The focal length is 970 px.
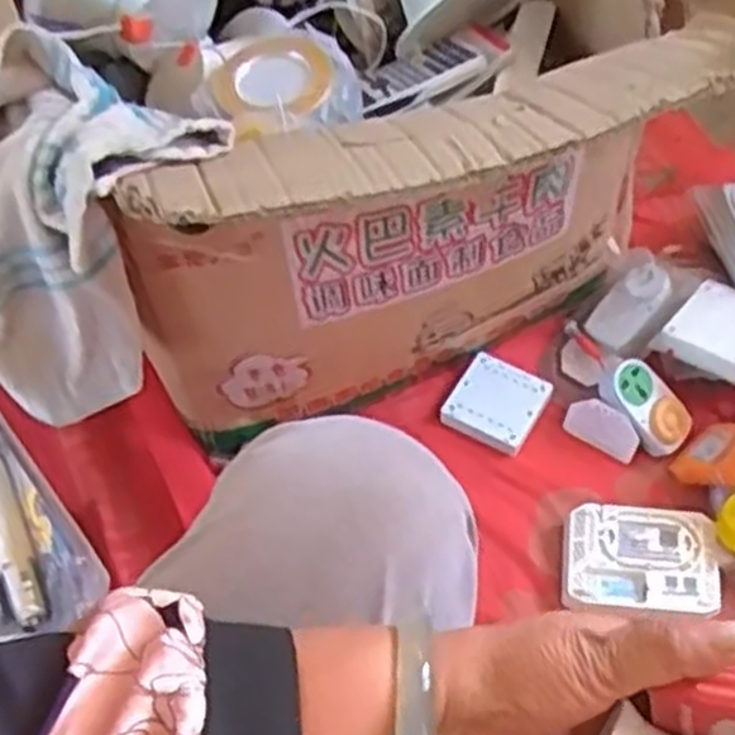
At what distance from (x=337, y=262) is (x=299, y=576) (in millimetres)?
442

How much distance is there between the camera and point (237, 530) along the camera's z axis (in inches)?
16.35

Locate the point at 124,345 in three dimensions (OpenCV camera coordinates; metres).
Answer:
(-0.178, -0.013, 0.759)

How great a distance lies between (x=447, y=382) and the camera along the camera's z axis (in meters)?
1.018

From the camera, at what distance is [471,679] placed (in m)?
0.338

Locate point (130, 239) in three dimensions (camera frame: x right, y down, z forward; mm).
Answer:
(-170, -90, 758)

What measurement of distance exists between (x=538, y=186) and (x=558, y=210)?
2.00 inches

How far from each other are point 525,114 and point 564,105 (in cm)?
3.3

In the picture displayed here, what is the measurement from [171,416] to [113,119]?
1.193ft

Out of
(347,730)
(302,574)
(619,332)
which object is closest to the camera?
(347,730)

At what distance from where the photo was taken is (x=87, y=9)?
87.1 centimetres

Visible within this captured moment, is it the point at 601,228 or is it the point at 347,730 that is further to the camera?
the point at 601,228

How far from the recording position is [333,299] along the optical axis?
2.748 feet

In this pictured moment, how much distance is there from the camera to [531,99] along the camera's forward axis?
68.8 cm

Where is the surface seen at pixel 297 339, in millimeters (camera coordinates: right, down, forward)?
(-58, -22, 865)

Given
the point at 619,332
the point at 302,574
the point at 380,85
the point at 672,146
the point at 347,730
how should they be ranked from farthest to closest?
1. the point at 672,146
2. the point at 619,332
3. the point at 380,85
4. the point at 302,574
5. the point at 347,730

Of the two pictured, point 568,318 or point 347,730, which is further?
point 568,318

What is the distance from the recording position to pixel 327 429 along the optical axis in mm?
449

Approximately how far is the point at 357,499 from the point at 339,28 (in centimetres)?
61.3

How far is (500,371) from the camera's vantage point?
99.8cm

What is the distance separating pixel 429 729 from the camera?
343mm

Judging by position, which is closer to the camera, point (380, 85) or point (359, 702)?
point (359, 702)

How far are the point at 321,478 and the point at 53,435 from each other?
609 millimetres
